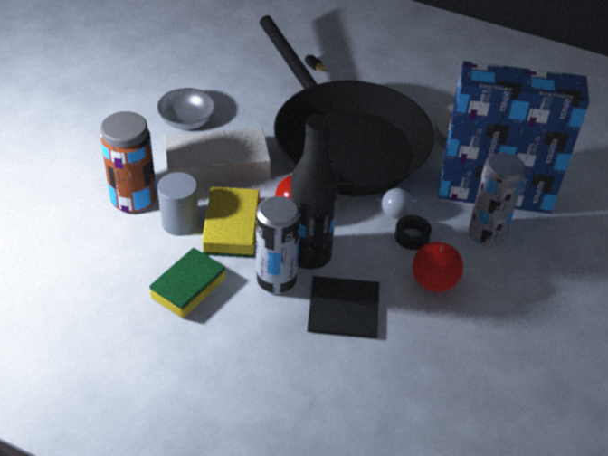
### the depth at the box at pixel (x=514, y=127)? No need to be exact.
~119 cm

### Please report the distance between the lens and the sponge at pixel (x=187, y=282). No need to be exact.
~114 cm

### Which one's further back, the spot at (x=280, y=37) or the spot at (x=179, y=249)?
the spot at (x=280, y=37)

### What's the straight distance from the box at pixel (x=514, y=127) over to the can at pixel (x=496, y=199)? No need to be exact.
~10 cm

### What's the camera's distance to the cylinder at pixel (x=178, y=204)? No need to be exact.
~119 cm

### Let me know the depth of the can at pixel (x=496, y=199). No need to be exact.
~117 cm

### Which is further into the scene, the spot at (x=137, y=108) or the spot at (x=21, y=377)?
the spot at (x=137, y=108)

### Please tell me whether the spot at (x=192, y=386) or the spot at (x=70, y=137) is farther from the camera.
the spot at (x=70, y=137)

